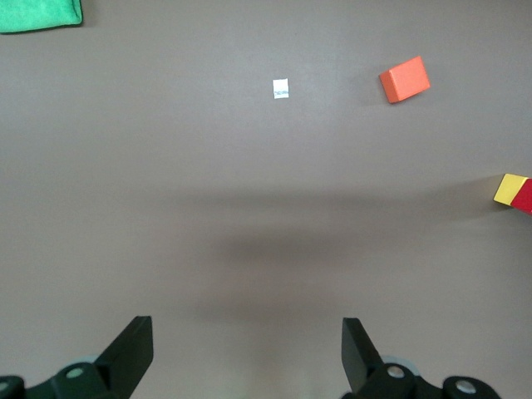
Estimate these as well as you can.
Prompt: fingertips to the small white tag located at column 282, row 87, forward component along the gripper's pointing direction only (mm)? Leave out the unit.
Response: 387

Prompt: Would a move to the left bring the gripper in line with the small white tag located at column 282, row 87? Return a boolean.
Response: False

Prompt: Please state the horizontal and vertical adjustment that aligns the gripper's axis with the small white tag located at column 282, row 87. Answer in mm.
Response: 32 right, 219 up

